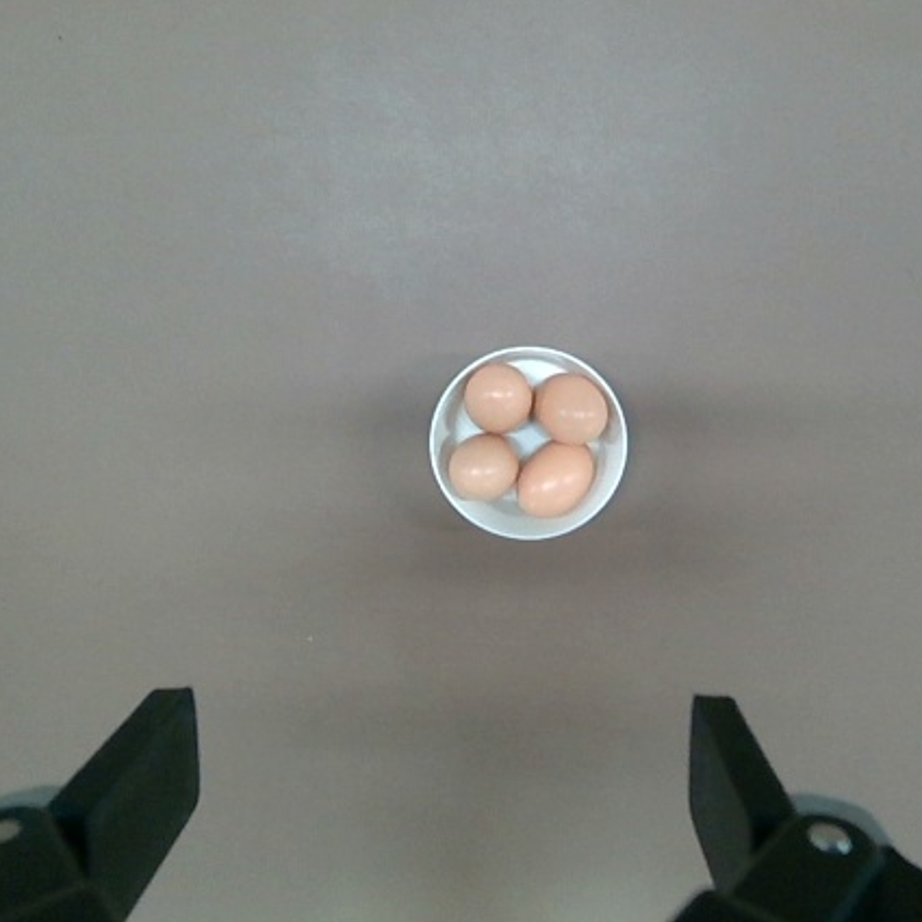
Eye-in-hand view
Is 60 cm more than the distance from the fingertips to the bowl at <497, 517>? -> yes
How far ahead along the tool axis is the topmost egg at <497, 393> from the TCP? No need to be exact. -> 0.34 m
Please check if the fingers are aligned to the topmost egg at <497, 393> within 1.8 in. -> yes
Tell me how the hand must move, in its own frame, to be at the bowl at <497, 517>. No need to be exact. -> right 0.01 m, then down 0.05 m, then forward 0.36 m
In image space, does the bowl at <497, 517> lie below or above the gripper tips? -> above
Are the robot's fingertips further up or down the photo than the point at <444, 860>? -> up
